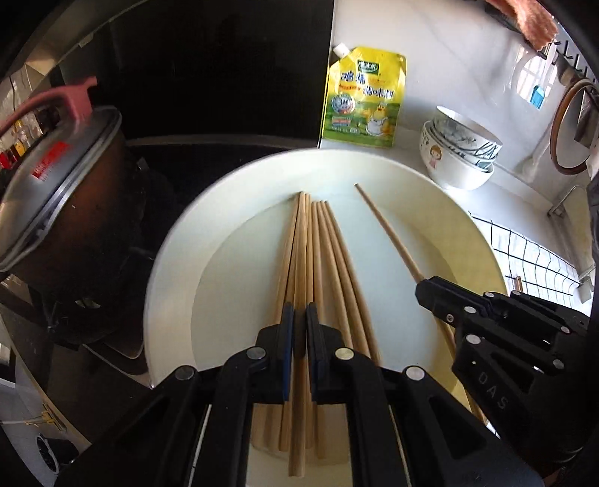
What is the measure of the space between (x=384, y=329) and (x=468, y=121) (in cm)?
36.0

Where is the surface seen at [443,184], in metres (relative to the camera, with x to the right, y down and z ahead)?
(0.235, -0.107, 0.307)

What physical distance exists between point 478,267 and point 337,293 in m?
0.144

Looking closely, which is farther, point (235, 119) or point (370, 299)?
point (235, 119)

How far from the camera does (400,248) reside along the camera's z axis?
0.677 ft

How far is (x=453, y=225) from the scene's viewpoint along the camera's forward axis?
0.192 meters

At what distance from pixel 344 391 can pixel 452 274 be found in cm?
20.4

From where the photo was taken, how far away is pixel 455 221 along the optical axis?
7.43 inches

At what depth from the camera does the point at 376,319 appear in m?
0.181

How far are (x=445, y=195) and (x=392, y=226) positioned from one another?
6.7cm

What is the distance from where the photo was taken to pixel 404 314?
0.184m

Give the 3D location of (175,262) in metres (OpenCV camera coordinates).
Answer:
(-0.092, 0.008, 0.152)

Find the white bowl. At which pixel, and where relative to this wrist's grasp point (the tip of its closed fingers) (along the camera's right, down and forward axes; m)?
[176,269], offset (-0.092, -0.021, 0.023)

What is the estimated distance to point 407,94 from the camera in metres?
0.282

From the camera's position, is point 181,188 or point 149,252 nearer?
point 149,252

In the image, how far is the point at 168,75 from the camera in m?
0.234

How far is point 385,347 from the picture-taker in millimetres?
168

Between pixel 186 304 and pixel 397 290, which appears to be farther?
pixel 397 290
